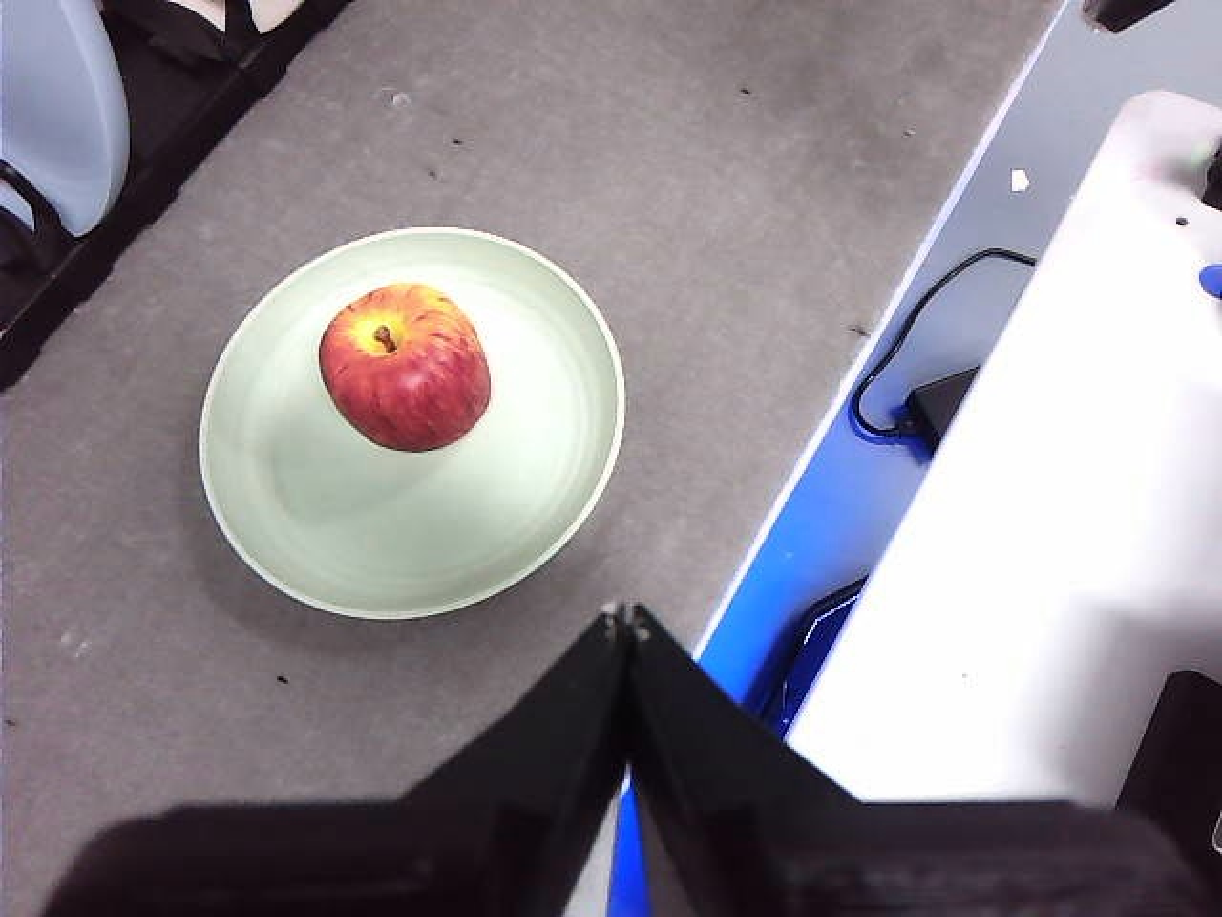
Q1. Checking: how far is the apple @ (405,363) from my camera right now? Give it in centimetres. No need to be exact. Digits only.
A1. 37

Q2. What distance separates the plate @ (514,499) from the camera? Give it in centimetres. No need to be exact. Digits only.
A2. 41

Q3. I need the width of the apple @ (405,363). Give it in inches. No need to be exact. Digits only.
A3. 3

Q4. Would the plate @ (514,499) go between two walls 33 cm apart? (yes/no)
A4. yes

